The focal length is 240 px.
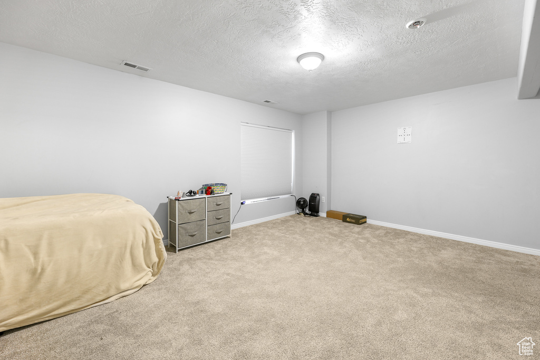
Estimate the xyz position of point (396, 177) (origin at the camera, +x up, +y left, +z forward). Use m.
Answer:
(0.04, -2.38, 4.46)

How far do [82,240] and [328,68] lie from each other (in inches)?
124

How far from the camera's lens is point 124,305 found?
201cm

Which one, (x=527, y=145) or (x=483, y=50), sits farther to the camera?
(x=527, y=145)

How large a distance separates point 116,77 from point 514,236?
5.86 m

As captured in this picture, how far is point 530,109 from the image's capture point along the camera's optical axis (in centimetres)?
320

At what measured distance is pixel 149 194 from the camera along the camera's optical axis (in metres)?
3.43

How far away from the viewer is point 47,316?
1.80 metres

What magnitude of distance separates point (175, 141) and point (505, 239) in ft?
16.7

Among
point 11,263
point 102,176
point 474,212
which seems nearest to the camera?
point 11,263

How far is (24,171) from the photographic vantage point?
8.39 feet

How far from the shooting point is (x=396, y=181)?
446 cm

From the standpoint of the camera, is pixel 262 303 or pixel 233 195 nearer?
pixel 262 303

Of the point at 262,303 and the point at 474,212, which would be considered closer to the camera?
the point at 262,303

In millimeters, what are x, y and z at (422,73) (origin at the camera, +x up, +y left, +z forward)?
(1415, -2024, 3148)

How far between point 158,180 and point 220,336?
252cm

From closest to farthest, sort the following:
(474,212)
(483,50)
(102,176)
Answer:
(483,50) → (102,176) → (474,212)

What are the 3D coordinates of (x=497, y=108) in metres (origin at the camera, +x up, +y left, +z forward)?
(1.03, -3.28, 3.43)

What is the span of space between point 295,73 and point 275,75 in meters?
0.28

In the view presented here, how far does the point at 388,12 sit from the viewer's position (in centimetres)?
192

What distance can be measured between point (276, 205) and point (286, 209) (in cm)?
36

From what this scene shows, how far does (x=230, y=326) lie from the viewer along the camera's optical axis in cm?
175

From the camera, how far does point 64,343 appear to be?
5.17ft
